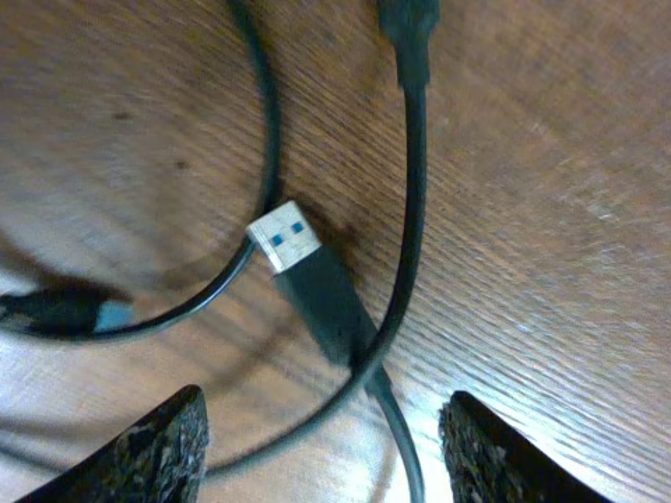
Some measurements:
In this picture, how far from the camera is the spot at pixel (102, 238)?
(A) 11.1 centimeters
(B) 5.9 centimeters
(A) 11.1 centimeters
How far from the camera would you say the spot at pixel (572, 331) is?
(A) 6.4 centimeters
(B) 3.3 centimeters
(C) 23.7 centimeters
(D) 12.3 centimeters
(D) 12.3 centimeters
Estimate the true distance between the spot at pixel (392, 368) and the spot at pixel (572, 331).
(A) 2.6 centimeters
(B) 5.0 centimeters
(B) 5.0 centimeters
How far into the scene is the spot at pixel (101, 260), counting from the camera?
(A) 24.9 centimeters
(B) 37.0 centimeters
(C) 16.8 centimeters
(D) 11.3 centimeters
(D) 11.3 centimeters
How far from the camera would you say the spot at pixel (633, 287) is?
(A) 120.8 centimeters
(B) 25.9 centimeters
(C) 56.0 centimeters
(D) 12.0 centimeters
(D) 12.0 centimeters
